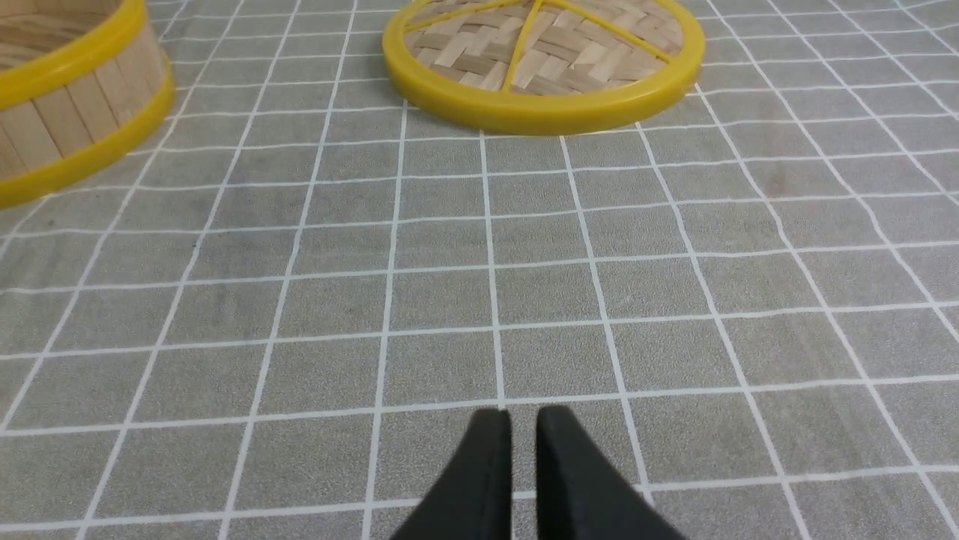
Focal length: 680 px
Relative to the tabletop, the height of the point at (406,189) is 0 millimetres.
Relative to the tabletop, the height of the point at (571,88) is 23 millimetres.
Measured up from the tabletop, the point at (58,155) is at 17 millimetres.
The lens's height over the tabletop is 220 millimetres.
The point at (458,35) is 30 millimetres above the tabletop.
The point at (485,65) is 26 millimetres above the tabletop.
